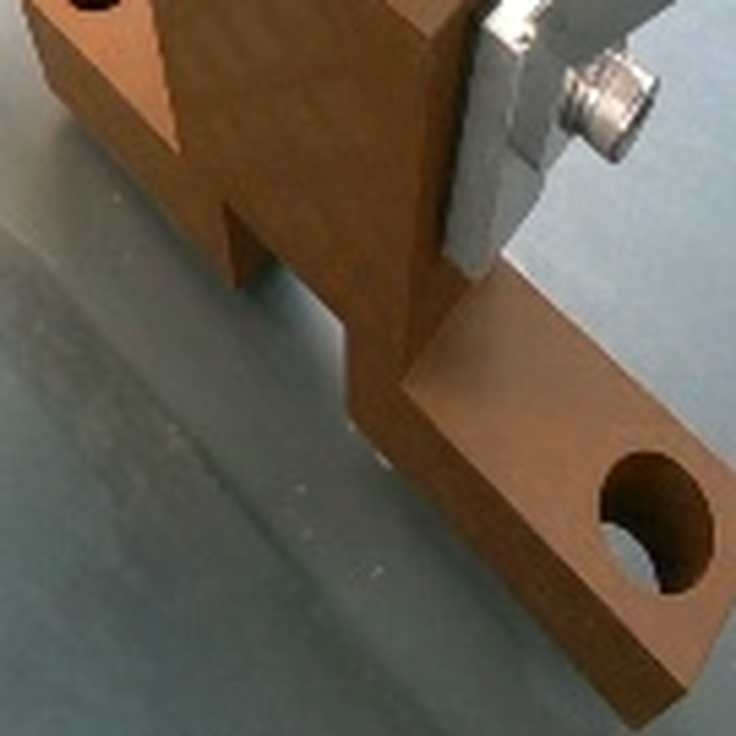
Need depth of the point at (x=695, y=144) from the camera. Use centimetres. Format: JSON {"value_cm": 23.5}
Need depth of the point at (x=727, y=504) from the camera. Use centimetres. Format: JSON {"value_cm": 15.6}
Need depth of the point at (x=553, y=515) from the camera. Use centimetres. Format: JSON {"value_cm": 15.4}
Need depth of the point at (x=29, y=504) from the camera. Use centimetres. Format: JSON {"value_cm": 15.1}
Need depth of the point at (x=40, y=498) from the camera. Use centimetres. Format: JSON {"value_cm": 15.3}
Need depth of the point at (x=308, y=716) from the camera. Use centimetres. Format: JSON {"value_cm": 15.5}
